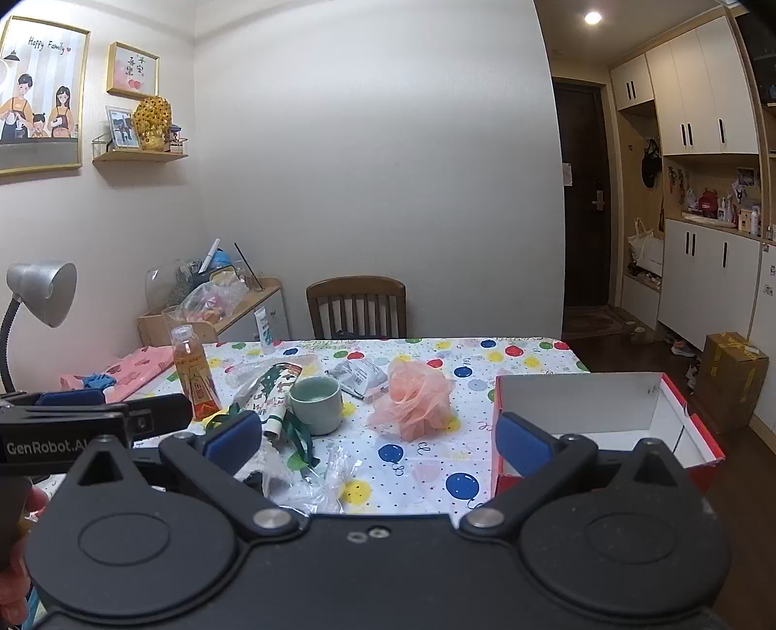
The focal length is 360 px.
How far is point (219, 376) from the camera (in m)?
0.818
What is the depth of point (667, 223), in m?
1.876
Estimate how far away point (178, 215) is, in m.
1.302
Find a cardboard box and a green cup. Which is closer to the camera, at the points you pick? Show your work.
Cardboard box: at (618, 410), depth ≈ 45.7 cm
Green cup: at (319, 403), depth ≈ 54.5 cm
Comparison: 45.7 < 54.5
Closer: cardboard box
